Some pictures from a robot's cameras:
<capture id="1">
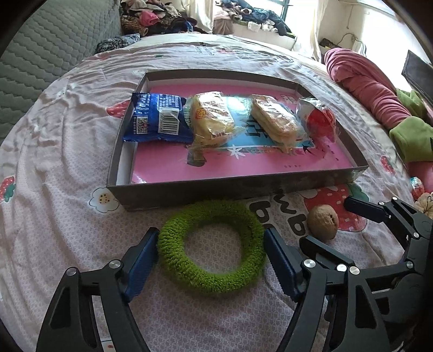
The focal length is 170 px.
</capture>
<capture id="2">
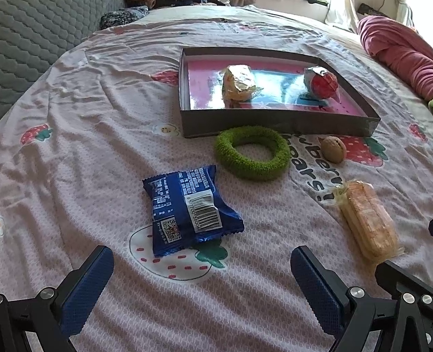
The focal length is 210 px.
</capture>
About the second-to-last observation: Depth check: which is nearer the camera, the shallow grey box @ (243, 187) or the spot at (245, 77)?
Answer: The shallow grey box @ (243, 187)
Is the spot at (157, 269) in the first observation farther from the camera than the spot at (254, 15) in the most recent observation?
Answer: No
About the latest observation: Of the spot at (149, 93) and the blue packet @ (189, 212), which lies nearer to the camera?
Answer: The blue packet @ (189, 212)
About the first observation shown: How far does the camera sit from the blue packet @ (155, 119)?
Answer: 0.149 m
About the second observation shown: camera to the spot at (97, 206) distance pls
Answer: 0.171 m
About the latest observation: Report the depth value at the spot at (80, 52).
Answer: 0.449 m
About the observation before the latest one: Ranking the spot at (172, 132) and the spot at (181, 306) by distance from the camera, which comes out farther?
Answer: The spot at (172, 132)
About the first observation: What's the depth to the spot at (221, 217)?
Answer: 0.124 m
